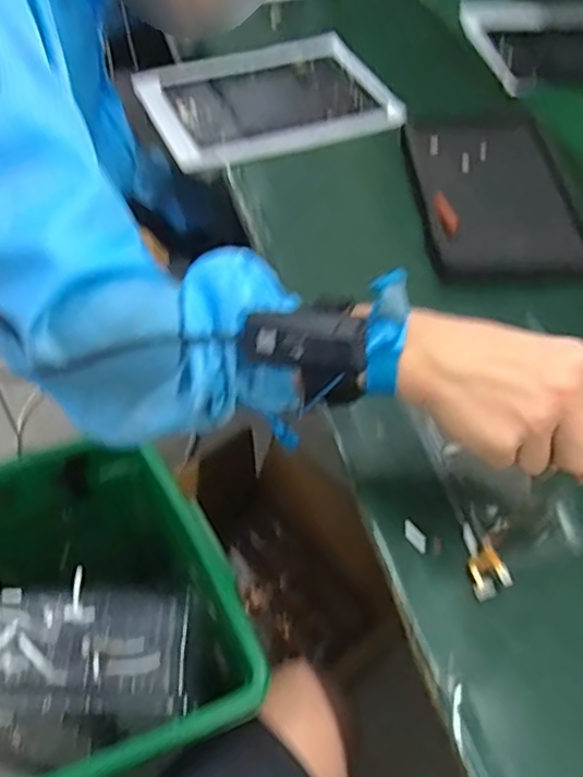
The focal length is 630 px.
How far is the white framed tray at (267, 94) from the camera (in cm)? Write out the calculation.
Edge pixels: (152, 126), (379, 78)
Real size ≈ 28.1 cm
Size in pixels = √((379 - 152)² + (126 - 78)²) = 232 px
Distance from the camera = focal length · real size / size in pixels = 630 · 28.1 / 232 = 76.3 cm
